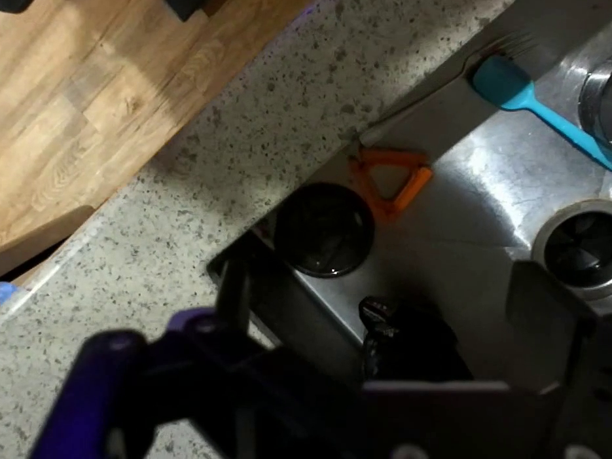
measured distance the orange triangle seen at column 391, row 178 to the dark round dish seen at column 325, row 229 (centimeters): 9
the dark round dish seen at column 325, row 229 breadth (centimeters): 11
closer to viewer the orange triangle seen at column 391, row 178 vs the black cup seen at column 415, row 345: black cup
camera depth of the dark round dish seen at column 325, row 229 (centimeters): 53
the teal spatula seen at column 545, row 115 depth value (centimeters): 47
